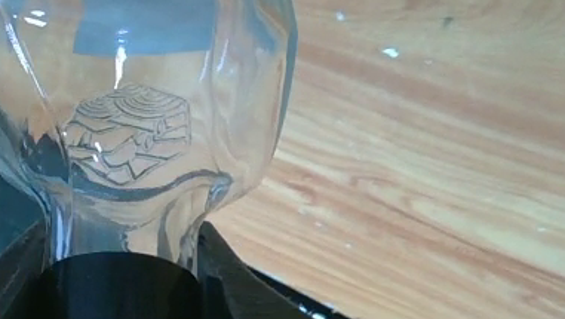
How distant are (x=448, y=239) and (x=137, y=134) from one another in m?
0.212

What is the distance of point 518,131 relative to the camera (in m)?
0.268

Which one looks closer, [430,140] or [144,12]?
[144,12]

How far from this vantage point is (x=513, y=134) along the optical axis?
10.61 inches

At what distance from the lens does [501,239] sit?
28.7cm

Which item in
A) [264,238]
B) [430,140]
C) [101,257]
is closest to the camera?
[101,257]

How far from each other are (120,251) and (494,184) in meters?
0.204

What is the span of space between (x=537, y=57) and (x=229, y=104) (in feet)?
0.563

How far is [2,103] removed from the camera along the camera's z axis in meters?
0.112

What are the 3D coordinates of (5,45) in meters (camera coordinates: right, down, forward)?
(-0.051, -0.021, 0.110)

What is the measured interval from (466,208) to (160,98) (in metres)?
0.202

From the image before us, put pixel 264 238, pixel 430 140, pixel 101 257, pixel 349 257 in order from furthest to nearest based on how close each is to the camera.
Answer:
pixel 264 238
pixel 349 257
pixel 430 140
pixel 101 257

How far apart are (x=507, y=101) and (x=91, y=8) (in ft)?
0.640

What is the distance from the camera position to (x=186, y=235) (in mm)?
119

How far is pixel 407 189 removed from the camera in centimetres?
29.8

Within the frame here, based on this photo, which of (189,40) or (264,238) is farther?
(264,238)

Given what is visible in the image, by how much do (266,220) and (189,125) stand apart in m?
0.229

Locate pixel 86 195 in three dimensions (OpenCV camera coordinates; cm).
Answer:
(-3.5, 0.7, 11.2)

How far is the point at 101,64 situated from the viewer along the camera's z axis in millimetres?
111

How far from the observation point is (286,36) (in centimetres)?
12.8

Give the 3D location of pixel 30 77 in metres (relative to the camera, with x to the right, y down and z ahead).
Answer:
(-0.046, -0.015, 0.110)

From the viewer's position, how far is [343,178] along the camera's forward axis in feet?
1.024

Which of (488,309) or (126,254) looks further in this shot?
(488,309)
